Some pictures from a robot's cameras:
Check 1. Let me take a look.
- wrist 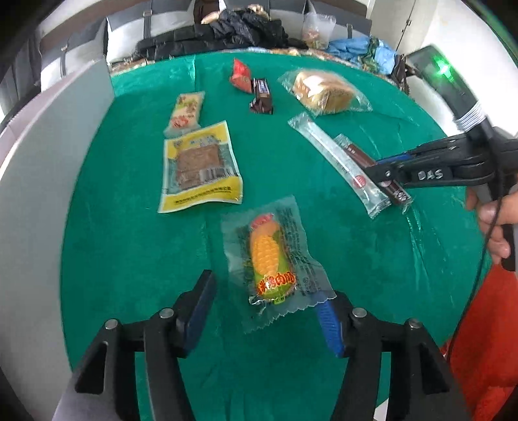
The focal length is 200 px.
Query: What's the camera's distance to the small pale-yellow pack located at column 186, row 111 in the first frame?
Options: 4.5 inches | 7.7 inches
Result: 7.7 inches
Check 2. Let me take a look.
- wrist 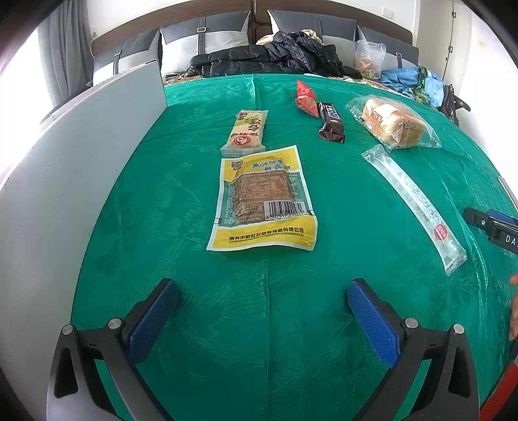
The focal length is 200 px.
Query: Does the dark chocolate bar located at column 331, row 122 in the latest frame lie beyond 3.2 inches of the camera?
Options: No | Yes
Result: Yes
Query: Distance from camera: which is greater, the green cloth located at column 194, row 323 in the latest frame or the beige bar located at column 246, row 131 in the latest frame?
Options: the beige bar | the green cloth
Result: the beige bar
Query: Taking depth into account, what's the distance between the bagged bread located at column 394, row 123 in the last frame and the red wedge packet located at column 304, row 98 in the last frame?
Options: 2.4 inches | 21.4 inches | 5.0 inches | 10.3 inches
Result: 5.0 inches
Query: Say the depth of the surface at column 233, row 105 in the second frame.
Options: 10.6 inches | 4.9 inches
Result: 10.6 inches
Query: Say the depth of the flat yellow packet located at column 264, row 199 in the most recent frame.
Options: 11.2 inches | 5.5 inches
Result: 5.5 inches
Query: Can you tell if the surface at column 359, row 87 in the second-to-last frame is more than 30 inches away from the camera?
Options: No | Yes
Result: No
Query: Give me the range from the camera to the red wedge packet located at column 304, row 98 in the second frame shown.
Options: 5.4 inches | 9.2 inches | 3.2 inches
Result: 9.2 inches
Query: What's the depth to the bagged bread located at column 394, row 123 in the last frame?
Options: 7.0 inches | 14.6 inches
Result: 7.0 inches
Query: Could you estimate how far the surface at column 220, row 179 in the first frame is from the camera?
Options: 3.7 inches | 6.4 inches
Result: 6.4 inches
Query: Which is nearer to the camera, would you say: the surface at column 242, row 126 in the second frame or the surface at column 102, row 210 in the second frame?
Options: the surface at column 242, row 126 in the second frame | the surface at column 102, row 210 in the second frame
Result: the surface at column 102, row 210 in the second frame
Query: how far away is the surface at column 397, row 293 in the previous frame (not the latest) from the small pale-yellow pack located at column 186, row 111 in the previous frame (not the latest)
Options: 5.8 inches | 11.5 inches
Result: 11.5 inches
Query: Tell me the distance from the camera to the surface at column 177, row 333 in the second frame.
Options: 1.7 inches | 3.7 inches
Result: 3.7 inches
